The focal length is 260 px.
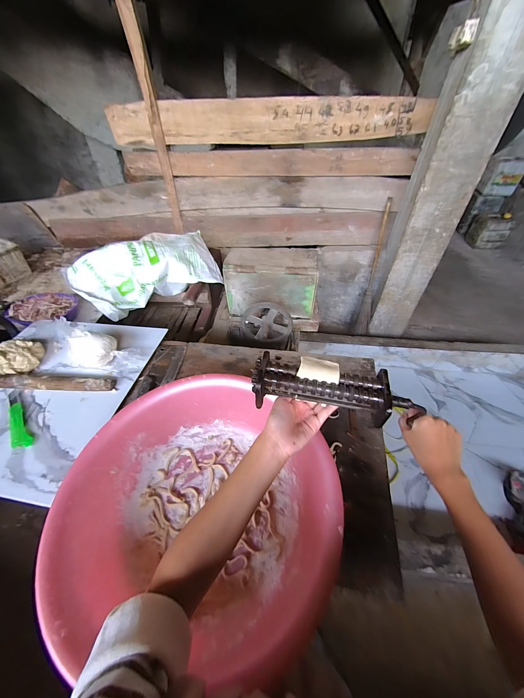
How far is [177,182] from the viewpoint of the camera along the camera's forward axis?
1.462 m

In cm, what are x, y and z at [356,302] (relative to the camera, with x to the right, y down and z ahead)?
(68.4, -33.2, 185.2)

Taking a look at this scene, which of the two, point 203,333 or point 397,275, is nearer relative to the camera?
point 203,333

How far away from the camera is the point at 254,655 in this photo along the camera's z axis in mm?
276

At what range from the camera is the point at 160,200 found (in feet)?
5.082

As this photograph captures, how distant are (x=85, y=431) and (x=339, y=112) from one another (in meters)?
1.632

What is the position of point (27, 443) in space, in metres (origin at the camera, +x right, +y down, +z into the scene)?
(-0.513, 0.208, 0.569)

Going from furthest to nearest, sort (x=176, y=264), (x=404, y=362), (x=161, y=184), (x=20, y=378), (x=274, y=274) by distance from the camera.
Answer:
(x=404, y=362) → (x=161, y=184) → (x=176, y=264) → (x=274, y=274) → (x=20, y=378)

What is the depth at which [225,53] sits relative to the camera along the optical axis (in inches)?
72.16

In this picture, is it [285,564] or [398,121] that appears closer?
[285,564]

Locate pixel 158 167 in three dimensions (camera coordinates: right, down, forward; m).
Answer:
(-0.570, -1.003, 1.430)

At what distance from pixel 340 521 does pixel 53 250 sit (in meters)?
2.210

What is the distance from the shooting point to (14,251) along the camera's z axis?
1420mm

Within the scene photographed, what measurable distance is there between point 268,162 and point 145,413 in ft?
4.809

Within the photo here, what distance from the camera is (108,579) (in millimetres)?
371

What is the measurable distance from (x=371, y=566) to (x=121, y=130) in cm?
190.5

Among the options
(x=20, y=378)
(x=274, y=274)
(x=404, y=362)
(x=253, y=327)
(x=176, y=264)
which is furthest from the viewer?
(x=404, y=362)

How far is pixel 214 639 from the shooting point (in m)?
0.325

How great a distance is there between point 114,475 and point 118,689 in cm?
31.3

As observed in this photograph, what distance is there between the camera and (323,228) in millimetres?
1635

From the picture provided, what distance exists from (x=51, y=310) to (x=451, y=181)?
1874mm

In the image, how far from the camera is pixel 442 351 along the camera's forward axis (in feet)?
5.033
